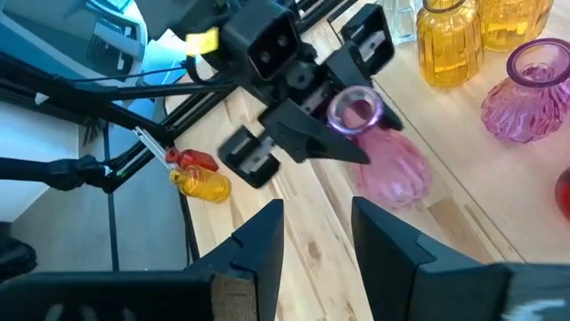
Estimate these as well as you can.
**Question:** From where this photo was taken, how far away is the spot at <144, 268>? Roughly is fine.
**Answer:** 1913 millimeters.

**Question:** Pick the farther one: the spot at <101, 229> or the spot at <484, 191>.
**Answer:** The spot at <101, 229>.

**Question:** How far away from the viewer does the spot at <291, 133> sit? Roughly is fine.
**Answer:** 226 millimeters.

